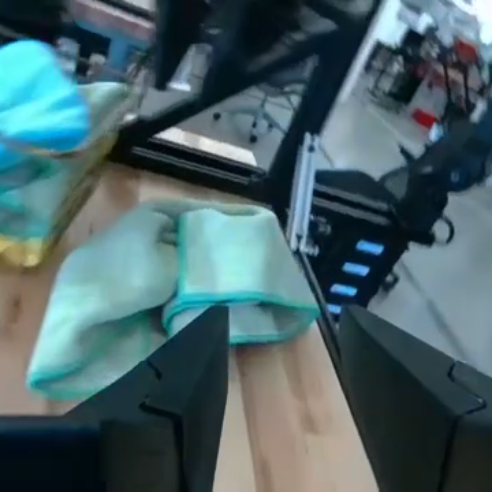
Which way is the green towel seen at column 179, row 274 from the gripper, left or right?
Left, that's it.

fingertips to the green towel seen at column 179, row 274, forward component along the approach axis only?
Around 21.9 centimeters forward.

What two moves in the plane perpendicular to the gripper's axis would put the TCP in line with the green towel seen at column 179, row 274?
You'd move 6.6 centimeters left and 7.9 centimeters down.

